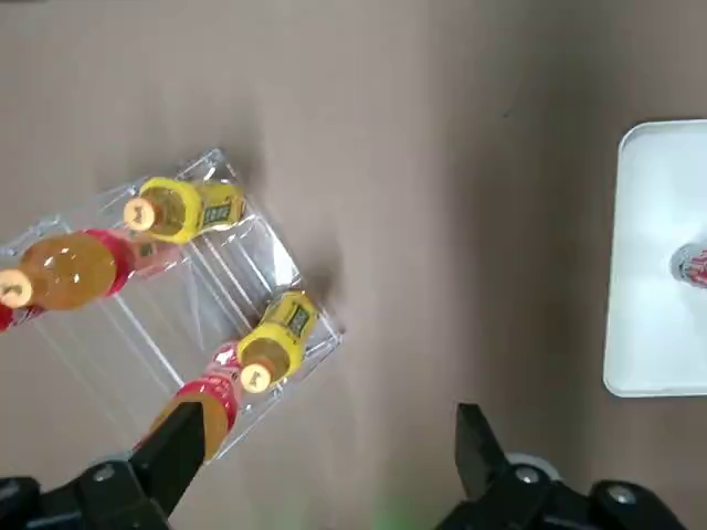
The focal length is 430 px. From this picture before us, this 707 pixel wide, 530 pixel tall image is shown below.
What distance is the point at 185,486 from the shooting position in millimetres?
124

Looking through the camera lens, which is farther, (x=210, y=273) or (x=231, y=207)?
(x=210, y=273)

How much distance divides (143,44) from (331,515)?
734 millimetres

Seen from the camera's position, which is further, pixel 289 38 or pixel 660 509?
pixel 289 38

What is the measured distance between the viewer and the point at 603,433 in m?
0.63

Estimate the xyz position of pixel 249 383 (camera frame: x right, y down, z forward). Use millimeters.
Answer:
(-100, 106, 401)

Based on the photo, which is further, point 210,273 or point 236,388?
point 210,273

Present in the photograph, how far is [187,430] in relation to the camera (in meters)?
0.13

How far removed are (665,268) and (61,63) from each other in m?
0.85

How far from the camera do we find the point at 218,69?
0.55 m

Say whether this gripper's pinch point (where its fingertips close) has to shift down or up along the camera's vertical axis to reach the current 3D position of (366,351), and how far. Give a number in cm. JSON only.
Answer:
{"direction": "down", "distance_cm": 6.6}

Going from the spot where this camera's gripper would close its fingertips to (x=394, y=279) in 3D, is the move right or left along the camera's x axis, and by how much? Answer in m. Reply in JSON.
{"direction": "right", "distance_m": 0.063}

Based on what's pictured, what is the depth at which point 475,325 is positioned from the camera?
60.6 cm

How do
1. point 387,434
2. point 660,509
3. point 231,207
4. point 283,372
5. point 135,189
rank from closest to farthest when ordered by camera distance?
point 660,509 < point 283,372 < point 231,207 < point 135,189 < point 387,434

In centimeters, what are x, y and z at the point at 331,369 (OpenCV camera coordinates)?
(-3.4, 14.4, 62.8)

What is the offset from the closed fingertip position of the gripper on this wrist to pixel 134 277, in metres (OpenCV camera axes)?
(-0.214, -0.044, 0.272)

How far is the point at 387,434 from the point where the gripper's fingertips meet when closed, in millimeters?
532

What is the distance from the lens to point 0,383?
65.5 centimetres

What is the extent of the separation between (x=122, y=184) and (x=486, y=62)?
0.51 meters

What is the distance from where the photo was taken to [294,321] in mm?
505

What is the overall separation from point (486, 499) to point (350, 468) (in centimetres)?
63.3

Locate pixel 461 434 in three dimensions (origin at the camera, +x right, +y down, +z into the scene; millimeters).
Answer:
(33, 51, 133)

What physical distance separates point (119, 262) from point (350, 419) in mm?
401

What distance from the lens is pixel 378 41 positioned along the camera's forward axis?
535 mm

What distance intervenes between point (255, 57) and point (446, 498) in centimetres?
69.5

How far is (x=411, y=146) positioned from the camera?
560 millimetres

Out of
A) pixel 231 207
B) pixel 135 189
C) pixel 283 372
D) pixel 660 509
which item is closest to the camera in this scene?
pixel 660 509
